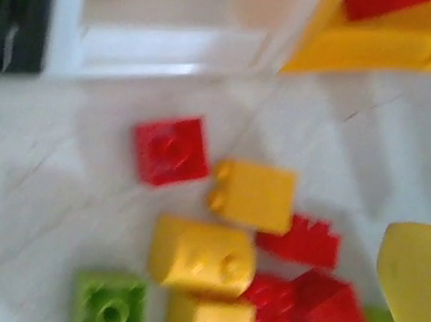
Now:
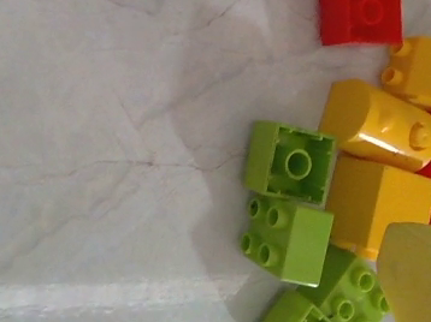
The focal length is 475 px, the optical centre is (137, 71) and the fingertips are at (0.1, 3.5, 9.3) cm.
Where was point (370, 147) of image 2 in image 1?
[184, 285]
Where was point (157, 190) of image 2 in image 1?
out of view
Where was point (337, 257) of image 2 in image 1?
out of view
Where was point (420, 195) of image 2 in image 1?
out of view
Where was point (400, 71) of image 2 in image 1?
[221, 194]
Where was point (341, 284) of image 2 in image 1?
out of view
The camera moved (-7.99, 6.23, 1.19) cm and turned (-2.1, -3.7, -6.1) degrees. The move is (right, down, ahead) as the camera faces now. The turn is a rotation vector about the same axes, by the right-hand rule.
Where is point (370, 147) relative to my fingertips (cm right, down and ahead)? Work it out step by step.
Same point in image 1: (184, 285)
Lens distortion: small
With the camera's turn undone = (184, 285) rotated by (2.1, 3.7, 6.1) degrees = (192, 271)
Shift in x = 192 - 370 = -178 px
Pixels from centre = 192 - 137 = 55 px
Depth = (focal length * move right - pixels from centre * move ahead) / shift = (475 * (-7.99) - 55 * 1.19) / (-178) = (-3795.25 - 65.45) / (-178) = -3860.7 / (-178) = 21.7 cm
Right of the camera = (x - centre x) * depth / focal length = (370 - 137) * 21.7 / 475 = 10.6 cm
Down from the camera = (y - centre y) * depth / focal length = (147 - 71) * 21.7 / 475 = 3.5 cm
From the fingertips = (right, down, depth) - fingertips = (10.6, 3.5, 21.7) - (0.1, 3.5, 9.3) = (10.5, 0.0, 12.4) cm
Between the fingers? no
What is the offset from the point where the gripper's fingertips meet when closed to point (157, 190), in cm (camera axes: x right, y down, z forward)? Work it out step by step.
Same point in image 1: out of view, so can't triangulate
Depth by eye ~ 21.2 cm
Right of the camera = (x - centre x) * depth / focal length = (157 - 137) * 21.2 / 475 = 0.9 cm
Down from the camera = (y - centre y) * depth / focal length = (190 - 71) * 21.2 / 475 = 5.3 cm
From the fingertips = (right, down, depth) - fingertips = (0.9, 5.3, 21.2) - (0.1, 3.5, 9.3) = (0.8, 1.8, 11.9) cm
Between the fingers? no
